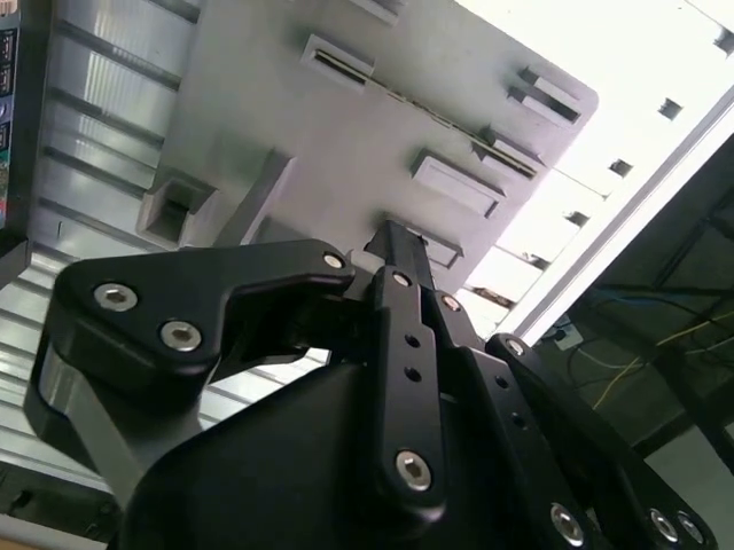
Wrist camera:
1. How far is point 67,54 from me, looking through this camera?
Approx. 26 cm.
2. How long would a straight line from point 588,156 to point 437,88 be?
Approx. 11 cm.
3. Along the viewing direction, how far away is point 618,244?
Approx. 31 cm.
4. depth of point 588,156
Approx. 28 cm.
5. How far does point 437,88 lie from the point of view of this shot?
Approx. 25 cm.
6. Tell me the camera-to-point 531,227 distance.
Approx. 31 cm.
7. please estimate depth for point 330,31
Approx. 24 cm.
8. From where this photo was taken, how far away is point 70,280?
Approx. 7 cm.
